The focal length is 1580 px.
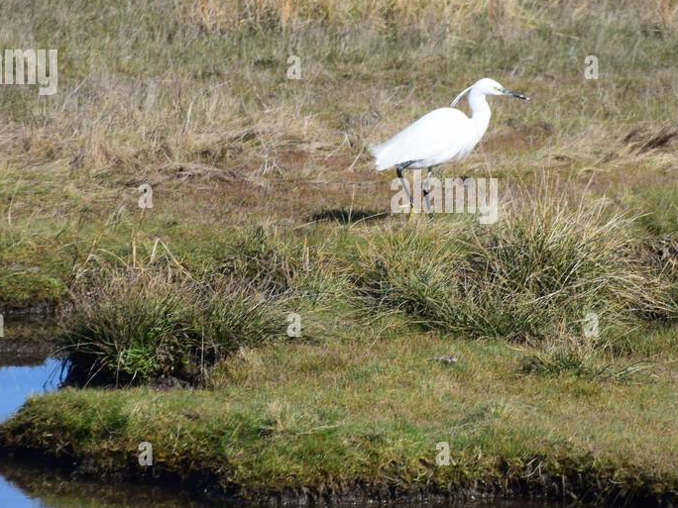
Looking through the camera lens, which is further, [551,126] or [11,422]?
[551,126]

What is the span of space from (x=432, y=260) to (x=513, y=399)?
215 cm

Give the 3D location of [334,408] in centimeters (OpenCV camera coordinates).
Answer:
(-3, 95, 976)

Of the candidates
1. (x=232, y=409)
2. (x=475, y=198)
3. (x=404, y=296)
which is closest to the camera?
(x=232, y=409)

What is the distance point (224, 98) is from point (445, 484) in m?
8.24

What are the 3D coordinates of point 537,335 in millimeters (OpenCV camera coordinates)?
(1402, 574, 11123)

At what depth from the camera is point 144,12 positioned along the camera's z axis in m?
19.8

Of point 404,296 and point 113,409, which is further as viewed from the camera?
point 404,296

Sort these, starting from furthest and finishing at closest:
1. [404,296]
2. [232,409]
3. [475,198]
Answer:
[475,198], [404,296], [232,409]

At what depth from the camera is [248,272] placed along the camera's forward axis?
12144 millimetres

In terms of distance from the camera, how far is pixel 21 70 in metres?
17.9

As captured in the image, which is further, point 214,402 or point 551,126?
point 551,126

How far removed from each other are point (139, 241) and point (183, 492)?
402 centimetres

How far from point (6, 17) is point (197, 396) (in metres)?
10.6

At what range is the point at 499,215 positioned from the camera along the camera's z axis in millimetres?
12356

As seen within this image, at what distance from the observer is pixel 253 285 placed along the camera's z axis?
11781 millimetres

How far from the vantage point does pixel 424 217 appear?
13058 mm

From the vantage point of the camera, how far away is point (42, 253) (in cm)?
1312

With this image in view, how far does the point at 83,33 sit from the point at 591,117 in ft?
20.9

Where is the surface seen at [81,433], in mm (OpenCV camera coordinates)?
(-1570, 1098, 9828)

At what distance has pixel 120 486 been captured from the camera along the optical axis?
9562 millimetres

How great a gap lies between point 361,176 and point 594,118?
2.86m

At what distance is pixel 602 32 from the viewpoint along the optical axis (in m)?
19.4
